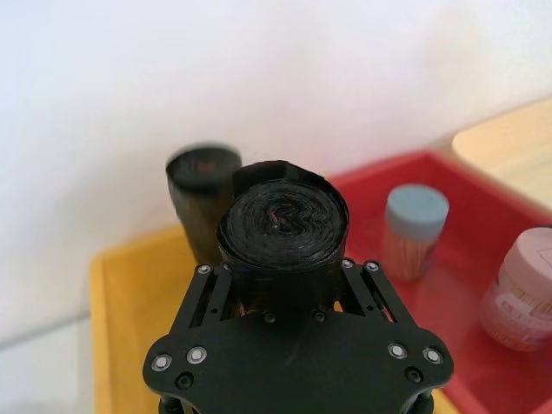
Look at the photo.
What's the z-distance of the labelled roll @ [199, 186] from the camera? 18.9 cm, roughly.
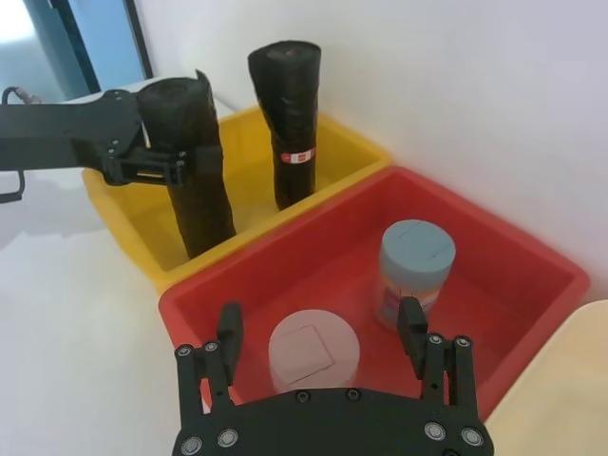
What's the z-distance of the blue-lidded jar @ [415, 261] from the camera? 24.0 cm, roughly.
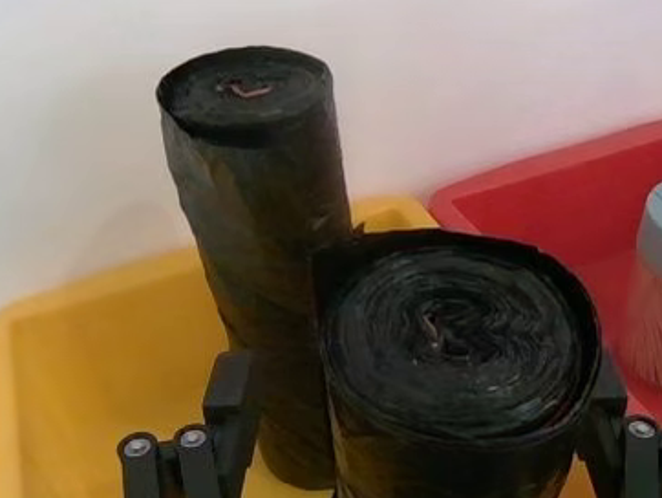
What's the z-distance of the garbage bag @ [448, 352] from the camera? 11.0 cm, roughly.
